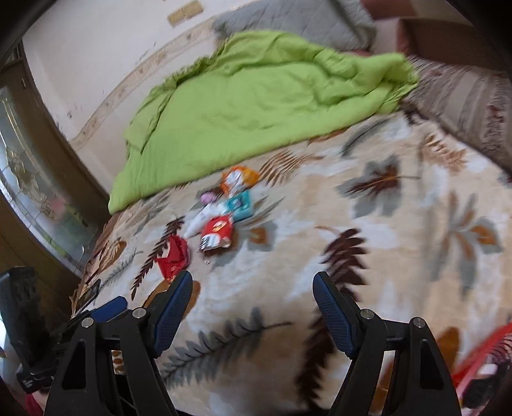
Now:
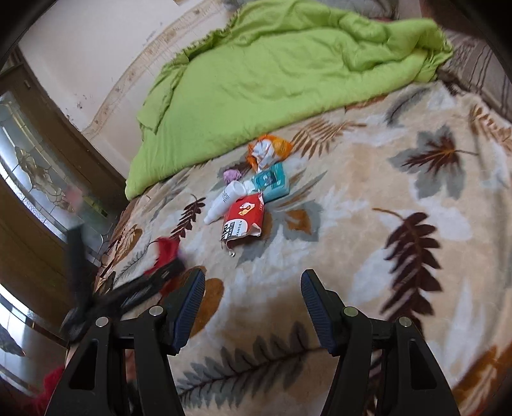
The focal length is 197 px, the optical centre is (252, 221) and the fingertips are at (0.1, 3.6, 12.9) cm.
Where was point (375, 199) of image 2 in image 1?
[319, 219]
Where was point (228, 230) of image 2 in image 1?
[204, 243]
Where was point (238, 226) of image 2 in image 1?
[213, 239]
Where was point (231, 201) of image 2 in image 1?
[207, 220]
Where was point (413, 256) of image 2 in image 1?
[343, 260]
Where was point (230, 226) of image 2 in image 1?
[206, 240]
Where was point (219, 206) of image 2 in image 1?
[197, 224]
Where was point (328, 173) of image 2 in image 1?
[284, 199]
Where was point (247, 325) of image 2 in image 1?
[219, 313]
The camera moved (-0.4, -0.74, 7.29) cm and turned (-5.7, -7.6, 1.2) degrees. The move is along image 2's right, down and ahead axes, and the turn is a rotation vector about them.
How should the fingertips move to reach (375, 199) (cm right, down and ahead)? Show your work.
Same point in image 1: (319, 219)
Lens distortion: too large to triangulate
Estimated depth ≈ 18.7 cm
Right of the camera ≈ 13.7 cm
Down from the camera ≈ -2.4 cm
Offset = (right, down, depth) - fingertips = (13.7, -2.4, 18.7) - (0.1, 3.6, 12.9) = (13.6, -6.0, 5.8) cm
Between the fingers? no
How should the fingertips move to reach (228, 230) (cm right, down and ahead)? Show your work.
Same point in image 1: (204, 243)
Lens distortion: small
Without the rotation = (204, 243) rotated by (5.7, 7.6, -1.2) degrees = (231, 224)
Disparity in y = 224 - 230 = -6 px, too small to triangulate
Estimated depth ≈ 24.0 cm
Right of the camera = (x - centre x) * depth / focal length = (228 - 252) * 24.0 / 197 = -2.9 cm
Down from the camera = (y - centre y) * depth / focal length = (230 - 221) * 24.0 / 197 = 1.1 cm
Offset = (right, down, depth) - fingertips = (-2.9, 1.1, 24.0) - (0.1, 3.6, 12.9) = (-3.0, -2.5, 11.1) cm
Between the fingers? no
